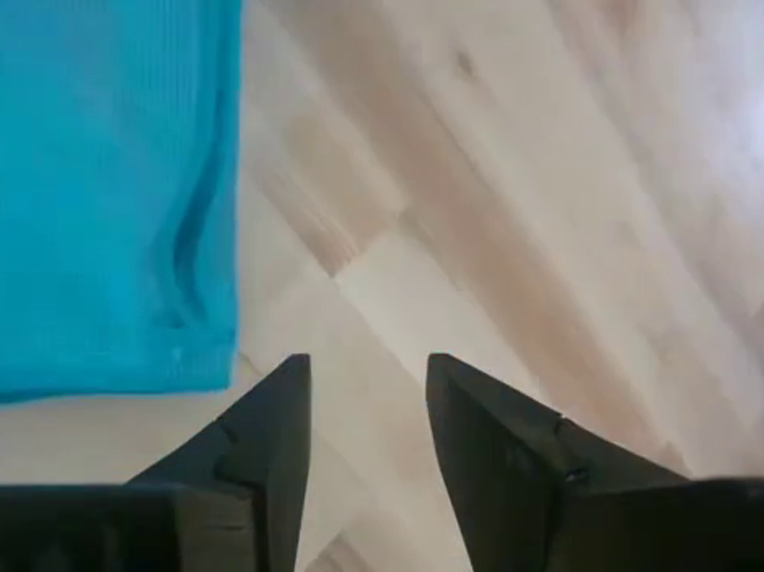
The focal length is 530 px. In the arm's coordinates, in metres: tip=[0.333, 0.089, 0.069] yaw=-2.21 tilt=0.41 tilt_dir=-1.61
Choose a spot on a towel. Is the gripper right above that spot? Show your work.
Towel: at (48, 92)
Spot straight below the gripper: (264, 300)
Gap right in the picture ≈ -0.068 m
Gap up in the picture ≈ 0.068 m
Picture right, in the arm's axes = (cos(yaw), sin(yaw)) = (cos(-2.21), sin(-2.21)) = (-0.597, -0.803)
Picture up, in the arm's axes = (-sin(yaw), cos(yaw)) = (0.803, -0.597)
Move = gap right · picture right + gap up · picture up = -0.068 · (-0.597, -0.803) + 0.068 · (0.803, -0.597) = (0.095, 0.014) m
Goal = tip + move = (0.333, 0.089) + (0.095, 0.014) = (0.428, 0.103) m
Length of the move = √(0.095² + 0.014²) = 0.096 m
Lined up (within 0.02 m)? 0.096 ≥ 0.02, so no
